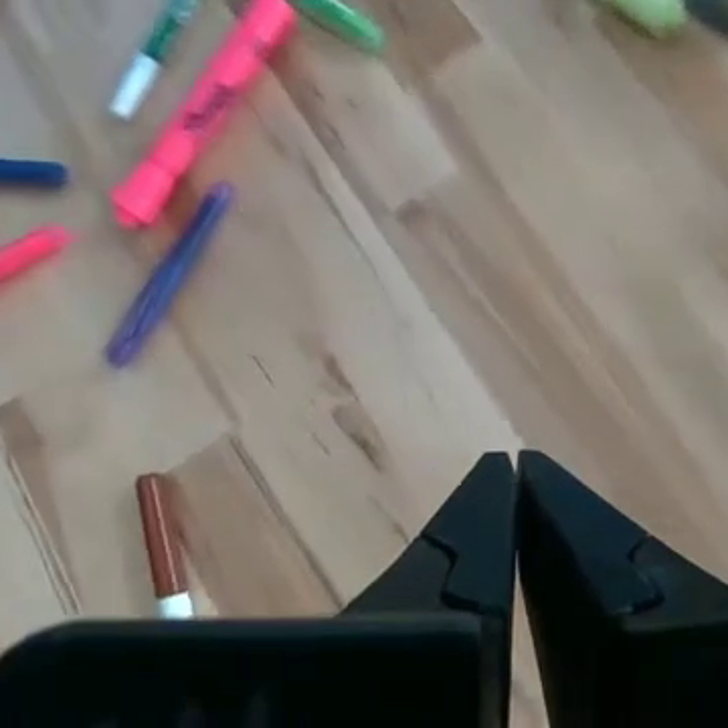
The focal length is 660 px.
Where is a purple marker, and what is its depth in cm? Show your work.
Pixel: (154, 300)
Endpoints: (112, 365), (228, 187)
Apparent span = sqrt((228 - 112)^2 + (365 - 187)^2) = 212 px
Actual span: about 8.9 cm
Distance = focal length * actual span / apparent span = 660 * 8.9 / 212 = 27.7 cm
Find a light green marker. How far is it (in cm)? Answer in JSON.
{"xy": [146, 67], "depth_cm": 29.3}
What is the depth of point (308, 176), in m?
0.284
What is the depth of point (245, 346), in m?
0.269
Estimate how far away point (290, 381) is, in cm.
26.5
